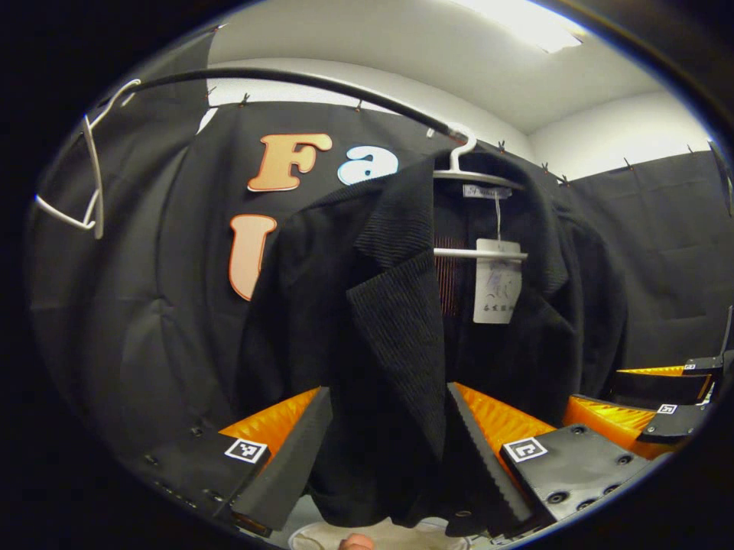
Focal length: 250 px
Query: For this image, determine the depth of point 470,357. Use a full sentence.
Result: The range from the camera to point 470,357 is 204 millimeters.
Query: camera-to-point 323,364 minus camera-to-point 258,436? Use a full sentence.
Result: The camera's distance to point 323,364 is greater than its distance to point 258,436 by 119 millimeters.
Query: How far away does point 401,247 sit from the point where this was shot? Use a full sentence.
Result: The camera sees point 401,247 at a depth of 197 millimeters.
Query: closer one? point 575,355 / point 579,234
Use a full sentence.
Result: Looking at point 575,355 and point 579,234, the camera sits closer to point 575,355.
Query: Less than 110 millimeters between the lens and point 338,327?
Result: No
